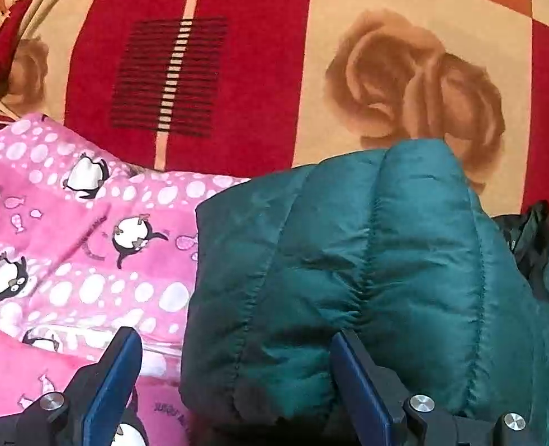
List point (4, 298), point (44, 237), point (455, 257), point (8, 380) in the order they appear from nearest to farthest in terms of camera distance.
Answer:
point (455, 257) → point (8, 380) → point (4, 298) → point (44, 237)

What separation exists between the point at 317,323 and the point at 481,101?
32.2 centimetres

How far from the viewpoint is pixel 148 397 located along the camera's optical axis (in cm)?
16.6

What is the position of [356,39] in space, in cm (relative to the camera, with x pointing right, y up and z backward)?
(8.6, 18.3, -30.5)

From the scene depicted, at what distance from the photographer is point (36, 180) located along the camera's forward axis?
10.83 inches

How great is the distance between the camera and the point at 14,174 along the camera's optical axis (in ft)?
0.851

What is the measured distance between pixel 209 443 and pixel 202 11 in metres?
0.390

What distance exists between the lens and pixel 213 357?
12.6 centimetres

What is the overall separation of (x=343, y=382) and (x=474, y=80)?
340 mm

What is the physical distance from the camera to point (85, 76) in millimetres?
332

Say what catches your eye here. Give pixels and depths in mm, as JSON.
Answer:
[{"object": "jacket", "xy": [379, 267], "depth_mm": 120}, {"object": "pink penguin blanket", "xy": [16, 250], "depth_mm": 227}]

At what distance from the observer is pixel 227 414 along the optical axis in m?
0.120

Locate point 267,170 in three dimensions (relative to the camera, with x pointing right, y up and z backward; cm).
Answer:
(-0.6, 5.1, -33.7)

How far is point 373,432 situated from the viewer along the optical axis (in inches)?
2.92

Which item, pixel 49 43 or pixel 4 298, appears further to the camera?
pixel 49 43

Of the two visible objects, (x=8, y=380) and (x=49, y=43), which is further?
(x=49, y=43)

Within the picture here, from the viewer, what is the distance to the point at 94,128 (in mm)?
340

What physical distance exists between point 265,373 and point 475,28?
385 mm
